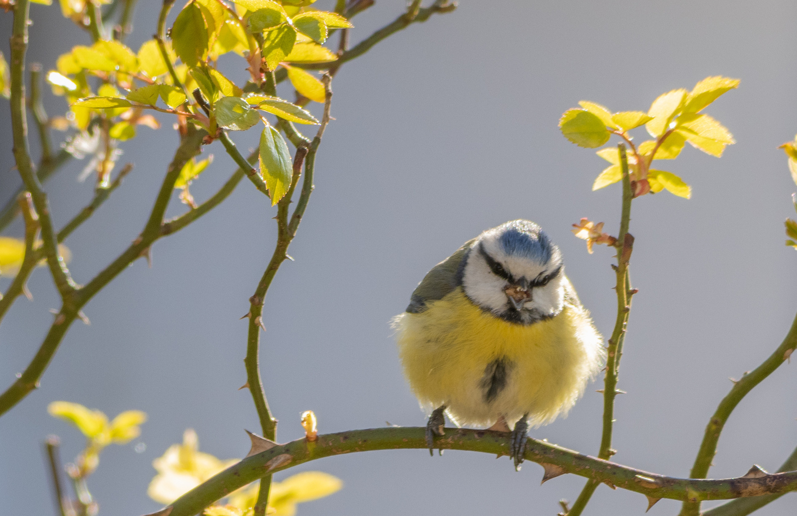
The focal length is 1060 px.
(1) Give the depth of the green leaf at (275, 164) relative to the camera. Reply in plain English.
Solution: In camera coordinates, the green leaf at (275, 164) has a depth of 34.6 cm.
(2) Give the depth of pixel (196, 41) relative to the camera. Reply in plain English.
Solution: In camera coordinates, pixel (196, 41) has a depth of 35.8 cm.
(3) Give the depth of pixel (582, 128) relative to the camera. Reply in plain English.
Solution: In camera coordinates, pixel (582, 128) has a depth of 39.6 cm.
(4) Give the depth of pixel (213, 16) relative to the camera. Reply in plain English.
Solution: In camera coordinates, pixel (213, 16) has a depth of 36.6 cm.
